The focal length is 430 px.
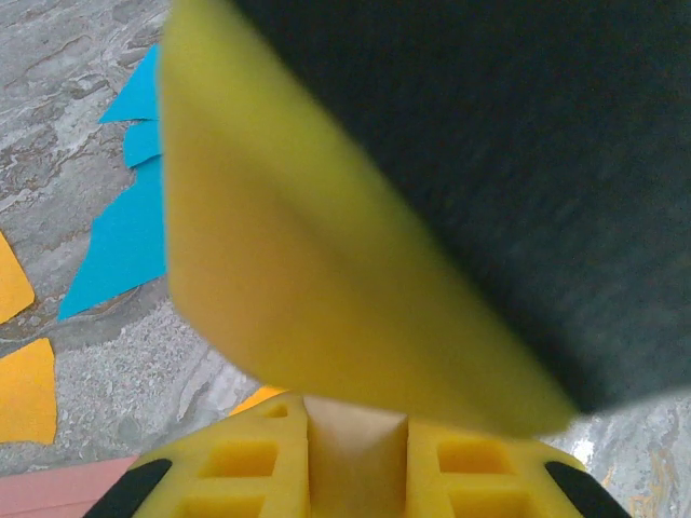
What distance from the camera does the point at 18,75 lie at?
0.962 ft

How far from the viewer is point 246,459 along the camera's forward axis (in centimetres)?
6.8

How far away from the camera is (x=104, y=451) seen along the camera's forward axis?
20.0 cm

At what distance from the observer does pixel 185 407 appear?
0.209 metres

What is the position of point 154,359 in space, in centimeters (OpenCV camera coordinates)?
(-10.1, 5.2, 21.8)

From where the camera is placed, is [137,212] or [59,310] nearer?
[59,310]

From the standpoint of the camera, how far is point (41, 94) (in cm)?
28.7

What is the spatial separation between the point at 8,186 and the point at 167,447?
27.4cm

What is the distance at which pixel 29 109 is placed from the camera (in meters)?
0.282

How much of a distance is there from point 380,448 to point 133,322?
196 millimetres

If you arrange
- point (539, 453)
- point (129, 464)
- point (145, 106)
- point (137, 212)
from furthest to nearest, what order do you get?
1. point (145, 106)
2. point (137, 212)
3. point (129, 464)
4. point (539, 453)

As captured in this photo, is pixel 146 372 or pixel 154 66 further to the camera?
pixel 154 66

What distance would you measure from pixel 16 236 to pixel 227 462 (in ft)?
0.827

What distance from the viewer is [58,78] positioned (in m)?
0.293

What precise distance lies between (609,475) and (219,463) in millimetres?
209

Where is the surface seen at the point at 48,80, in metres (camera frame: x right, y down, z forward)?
(-0.211, -0.125, 0.292)

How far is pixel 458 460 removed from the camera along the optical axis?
6.9 cm

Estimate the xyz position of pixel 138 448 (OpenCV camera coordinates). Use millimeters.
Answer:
(-102, 90, 201)

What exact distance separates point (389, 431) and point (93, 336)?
0.678 feet

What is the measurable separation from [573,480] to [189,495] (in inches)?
2.05

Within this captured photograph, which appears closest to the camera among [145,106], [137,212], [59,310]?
[59,310]

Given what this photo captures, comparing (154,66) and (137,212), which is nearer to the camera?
(137,212)

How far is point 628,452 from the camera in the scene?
20.5 centimetres
